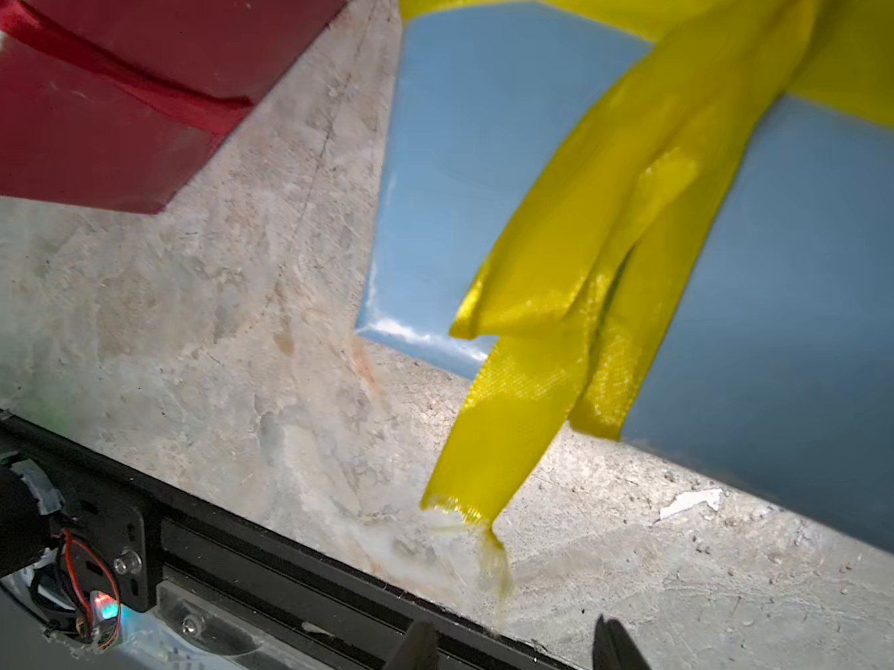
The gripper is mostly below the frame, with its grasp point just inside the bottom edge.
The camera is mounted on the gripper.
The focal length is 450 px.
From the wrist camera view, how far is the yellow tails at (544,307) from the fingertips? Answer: 6.7 cm
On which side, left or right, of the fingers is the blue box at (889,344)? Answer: right
